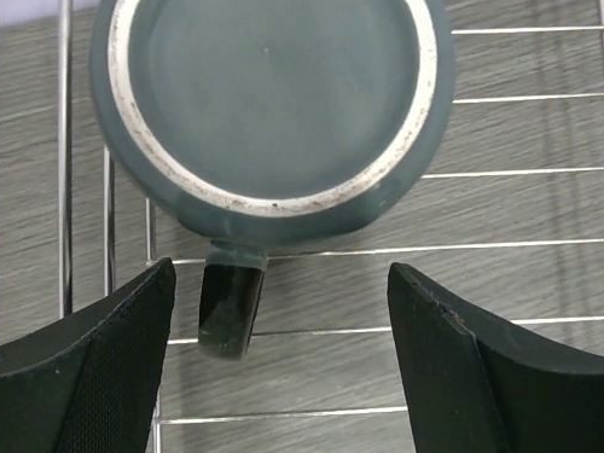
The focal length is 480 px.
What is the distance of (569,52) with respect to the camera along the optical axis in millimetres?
223

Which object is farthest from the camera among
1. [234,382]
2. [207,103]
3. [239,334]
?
[234,382]

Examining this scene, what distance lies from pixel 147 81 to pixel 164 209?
2.7 centimetres

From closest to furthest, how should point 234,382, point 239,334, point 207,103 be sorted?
point 207,103, point 239,334, point 234,382

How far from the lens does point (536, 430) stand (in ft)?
0.209

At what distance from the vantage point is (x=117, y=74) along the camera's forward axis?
0.312 feet

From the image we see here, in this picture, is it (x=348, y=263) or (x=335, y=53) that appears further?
(x=348, y=263)

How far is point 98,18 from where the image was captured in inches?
3.85

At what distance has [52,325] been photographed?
9.3cm

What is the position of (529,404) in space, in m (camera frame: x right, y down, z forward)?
(0.031, 0.024, 0.065)

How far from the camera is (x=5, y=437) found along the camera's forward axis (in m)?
0.058

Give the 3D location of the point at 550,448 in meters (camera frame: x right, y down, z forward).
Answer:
(0.033, 0.029, 0.063)

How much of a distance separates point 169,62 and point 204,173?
2.5 cm

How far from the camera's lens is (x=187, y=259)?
0.683 feet

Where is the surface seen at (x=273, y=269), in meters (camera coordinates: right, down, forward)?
(-0.013, 0.019, 0.210)

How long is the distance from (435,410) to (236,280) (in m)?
0.052

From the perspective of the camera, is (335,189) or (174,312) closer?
(335,189)

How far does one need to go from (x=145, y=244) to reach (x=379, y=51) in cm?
14.5

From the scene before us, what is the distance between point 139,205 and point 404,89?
0.146m

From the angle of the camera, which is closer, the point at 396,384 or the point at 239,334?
the point at 239,334

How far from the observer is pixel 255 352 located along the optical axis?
0.680ft

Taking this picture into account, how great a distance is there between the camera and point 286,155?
9.9cm

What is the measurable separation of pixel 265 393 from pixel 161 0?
0.533ft
